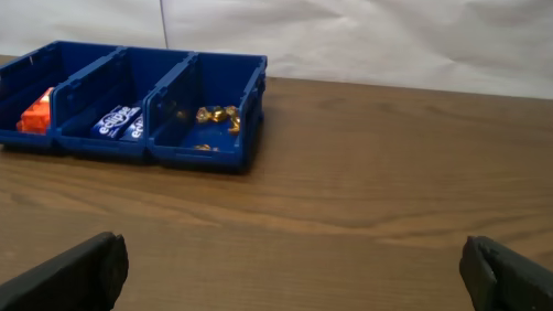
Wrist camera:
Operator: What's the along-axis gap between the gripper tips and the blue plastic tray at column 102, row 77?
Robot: 13.0 in.
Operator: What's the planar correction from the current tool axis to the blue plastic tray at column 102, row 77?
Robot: Left 9.5 in, then down 3.2 in.
